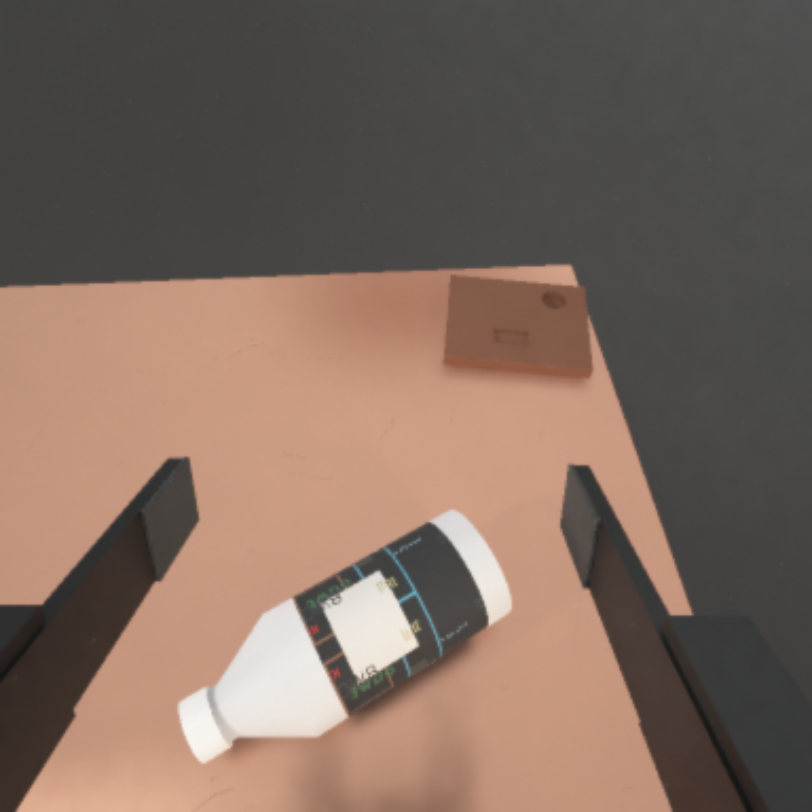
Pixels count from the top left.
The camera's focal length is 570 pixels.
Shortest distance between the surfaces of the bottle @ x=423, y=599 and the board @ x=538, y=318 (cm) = 13.8
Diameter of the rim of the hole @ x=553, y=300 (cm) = 2.0
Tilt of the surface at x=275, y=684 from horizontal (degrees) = 32
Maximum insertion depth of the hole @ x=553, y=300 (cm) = 0.7
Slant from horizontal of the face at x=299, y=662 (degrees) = 9
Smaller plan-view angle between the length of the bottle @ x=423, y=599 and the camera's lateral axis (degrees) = 30
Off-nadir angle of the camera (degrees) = 33
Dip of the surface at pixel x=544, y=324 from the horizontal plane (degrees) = 0
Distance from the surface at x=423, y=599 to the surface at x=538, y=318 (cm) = 25.9
